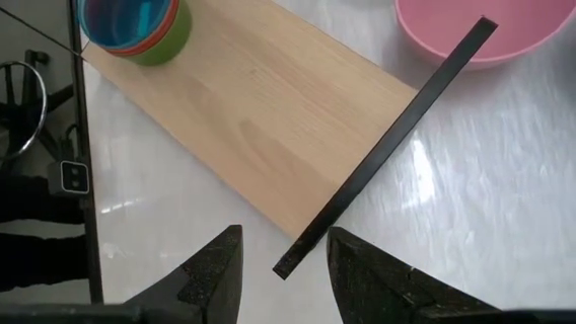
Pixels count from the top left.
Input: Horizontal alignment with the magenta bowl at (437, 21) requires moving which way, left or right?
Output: right
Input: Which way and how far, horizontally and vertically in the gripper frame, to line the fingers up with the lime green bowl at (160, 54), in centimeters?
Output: left: 12.3, up: 6.4
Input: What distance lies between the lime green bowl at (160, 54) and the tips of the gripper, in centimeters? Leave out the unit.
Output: 35.1
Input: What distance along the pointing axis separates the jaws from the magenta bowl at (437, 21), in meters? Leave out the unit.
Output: 0.302
